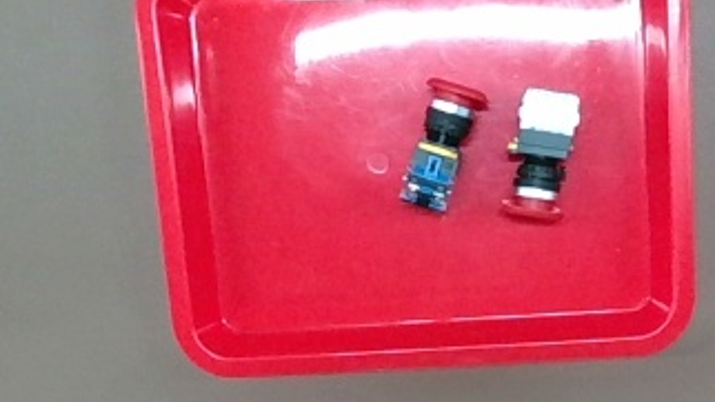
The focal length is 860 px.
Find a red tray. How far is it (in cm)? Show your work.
Location: (291, 54)
Endpoints: (157, 166), (689, 133)
Span in the image = √((689 - 157)² + (166 - 133)²) = 533 px
Actual span ≈ 32.7 cm
Depth = focal length × actual span / span in the image = 860 × 32.7 / 533 = 52.8 cm
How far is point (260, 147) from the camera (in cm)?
55.4
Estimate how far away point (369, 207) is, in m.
0.560
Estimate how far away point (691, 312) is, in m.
0.543
